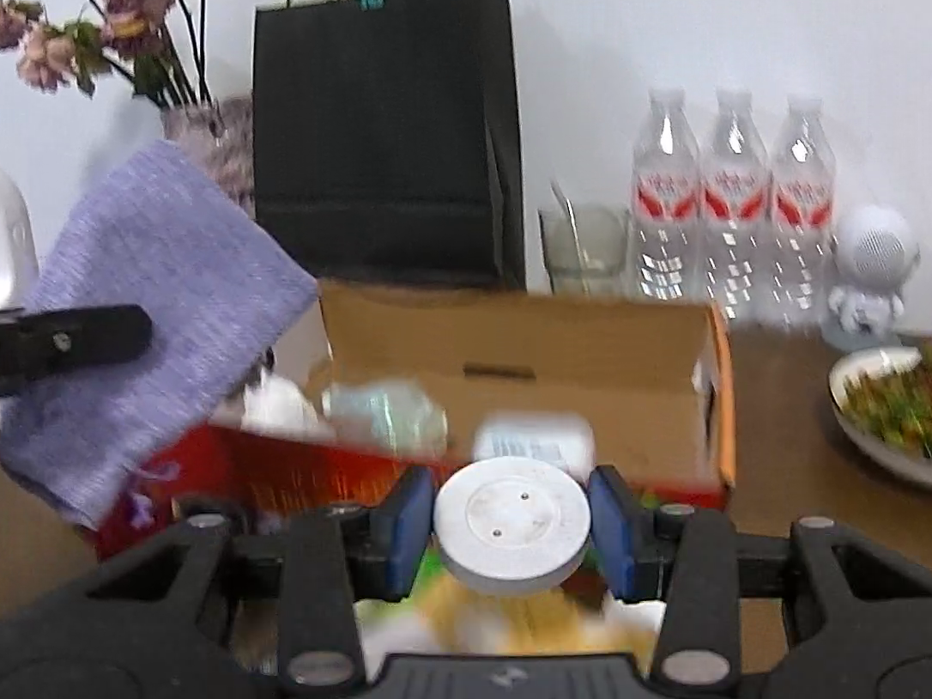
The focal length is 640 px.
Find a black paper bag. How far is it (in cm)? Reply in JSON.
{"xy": [381, 139], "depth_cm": 55.3}
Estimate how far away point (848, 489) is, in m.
0.344
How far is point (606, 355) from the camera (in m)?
0.481
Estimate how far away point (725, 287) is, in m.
0.581
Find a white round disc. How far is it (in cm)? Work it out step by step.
Position in the image: (509, 504)
Edges: (436, 523), (590, 529)
Size in the image = sqrt((590 - 436)**2 + (529 - 523)**2) = 154 px
Real size ~ 2.9 cm
Depth = focal length * real size / size in the image = 640 * 2.9 / 154 = 12.1 cm
